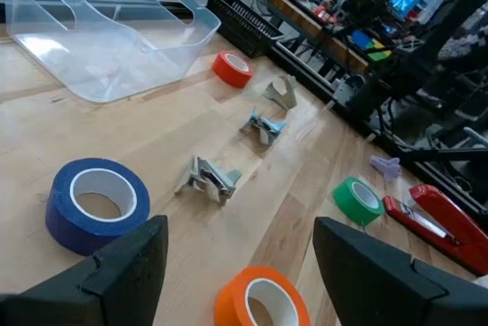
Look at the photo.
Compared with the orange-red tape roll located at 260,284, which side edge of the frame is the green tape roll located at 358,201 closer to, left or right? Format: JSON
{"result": "right"}
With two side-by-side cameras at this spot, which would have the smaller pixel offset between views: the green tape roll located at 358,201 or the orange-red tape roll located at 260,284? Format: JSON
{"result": "the green tape roll"}
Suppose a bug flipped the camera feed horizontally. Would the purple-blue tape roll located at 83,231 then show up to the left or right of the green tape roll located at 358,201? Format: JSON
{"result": "right"}
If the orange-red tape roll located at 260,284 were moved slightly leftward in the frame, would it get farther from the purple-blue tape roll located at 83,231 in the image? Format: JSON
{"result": "no"}
